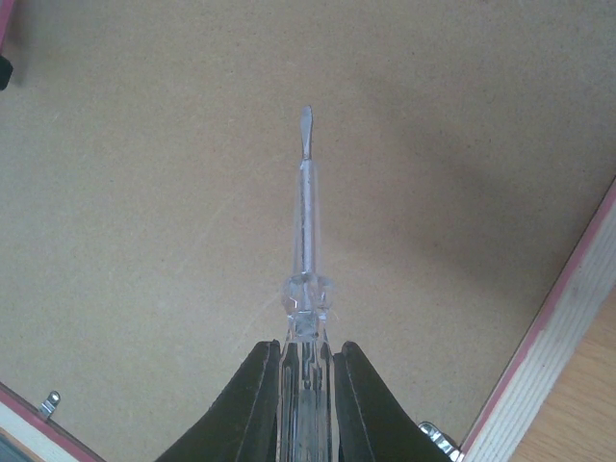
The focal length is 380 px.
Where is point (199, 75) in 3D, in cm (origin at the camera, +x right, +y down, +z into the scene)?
(-5.1, -7.4, 18.2)

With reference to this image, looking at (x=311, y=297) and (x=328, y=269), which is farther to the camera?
(x=328, y=269)

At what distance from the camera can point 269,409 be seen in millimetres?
61

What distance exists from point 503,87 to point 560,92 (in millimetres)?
21

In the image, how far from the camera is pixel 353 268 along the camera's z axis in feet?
0.555

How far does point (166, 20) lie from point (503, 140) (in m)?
0.167

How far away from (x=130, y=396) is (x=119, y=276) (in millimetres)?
66

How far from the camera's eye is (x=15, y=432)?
227 millimetres

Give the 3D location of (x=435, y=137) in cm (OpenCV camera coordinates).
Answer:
(5.5, -3.8, 15.9)

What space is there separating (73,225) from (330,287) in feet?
0.487

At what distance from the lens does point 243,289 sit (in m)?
0.186

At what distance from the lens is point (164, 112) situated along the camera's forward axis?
0.616 ft

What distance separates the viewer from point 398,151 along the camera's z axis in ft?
0.531

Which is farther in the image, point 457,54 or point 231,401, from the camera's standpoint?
point 457,54

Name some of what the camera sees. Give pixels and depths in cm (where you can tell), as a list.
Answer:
- clear-handled screwdriver (305, 241)
- back board (145, 192): 19.4 cm

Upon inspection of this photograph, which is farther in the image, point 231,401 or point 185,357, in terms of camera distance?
point 185,357

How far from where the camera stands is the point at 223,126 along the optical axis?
181 millimetres

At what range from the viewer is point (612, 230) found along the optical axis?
0.469ft
